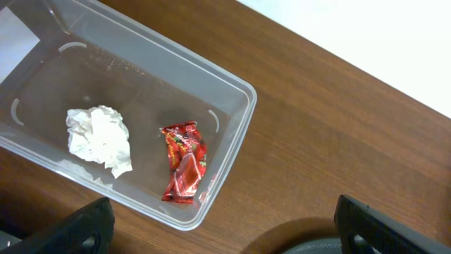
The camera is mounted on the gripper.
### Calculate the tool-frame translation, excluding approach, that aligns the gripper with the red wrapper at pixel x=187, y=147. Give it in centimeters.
Shift 5.5 centimeters left and 9.4 centimeters down.

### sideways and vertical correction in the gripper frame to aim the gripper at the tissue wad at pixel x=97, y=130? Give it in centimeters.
Go 16.0 centimeters left and 5.6 centimeters down.

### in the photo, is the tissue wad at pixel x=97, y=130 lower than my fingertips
No.

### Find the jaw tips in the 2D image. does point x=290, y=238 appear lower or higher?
In the 2D image, point x=290, y=238 appears lower than the jaw tips.

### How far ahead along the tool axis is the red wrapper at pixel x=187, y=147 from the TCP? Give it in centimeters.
Approximately 20.5 centimeters.

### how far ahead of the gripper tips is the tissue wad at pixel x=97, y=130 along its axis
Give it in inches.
About 7.1 inches.

